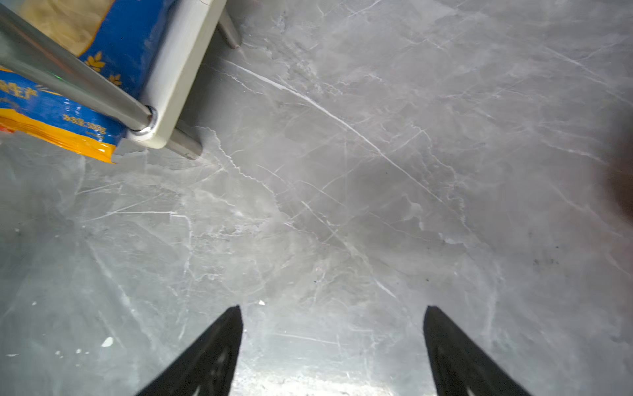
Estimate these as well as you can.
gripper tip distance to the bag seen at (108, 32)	29 centimetres.
